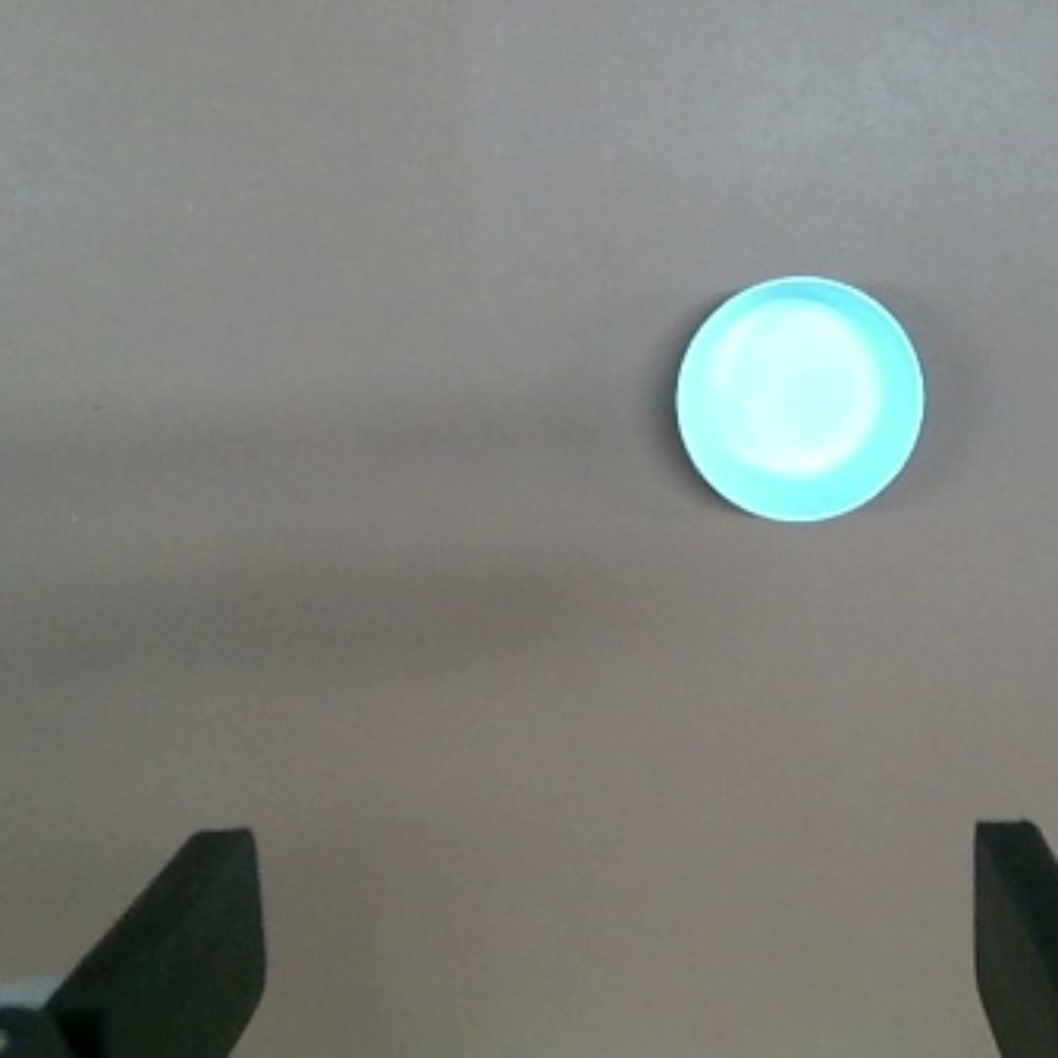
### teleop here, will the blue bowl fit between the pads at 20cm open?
yes

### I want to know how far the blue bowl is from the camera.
62.1cm

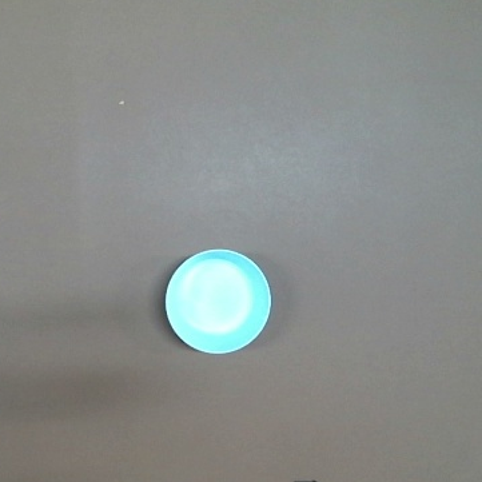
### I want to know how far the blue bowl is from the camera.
62.0cm

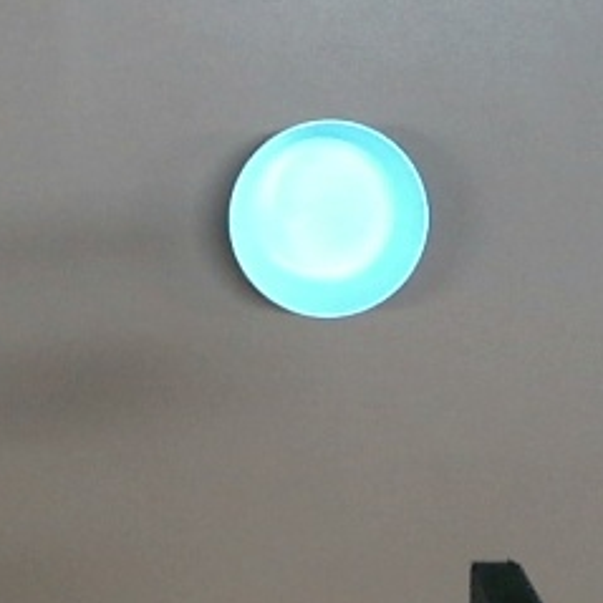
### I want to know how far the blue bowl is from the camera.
61.6cm

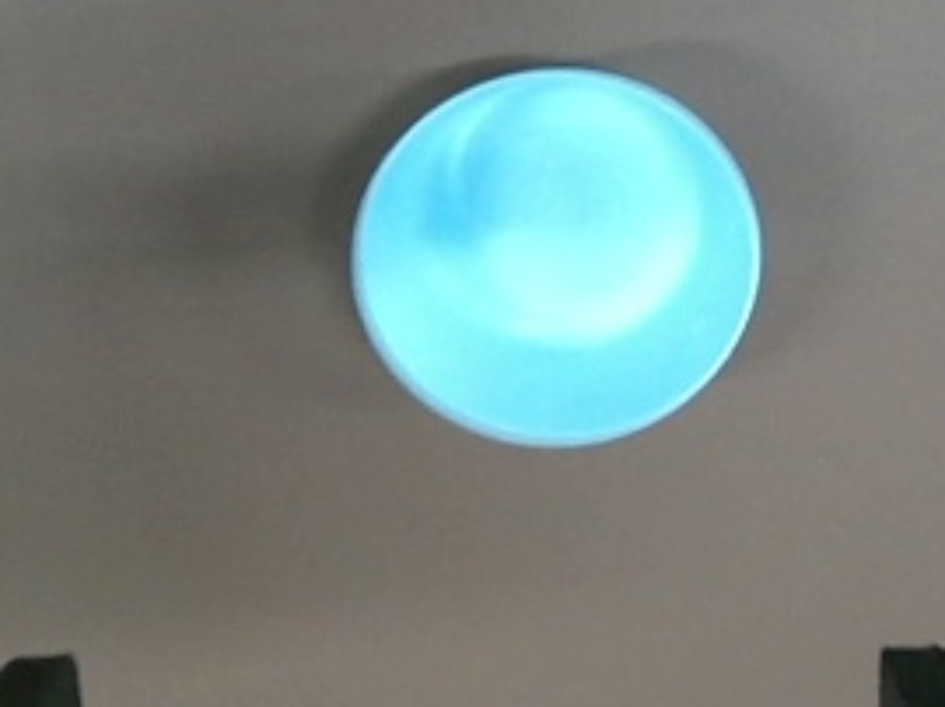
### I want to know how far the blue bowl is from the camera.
44.0cm

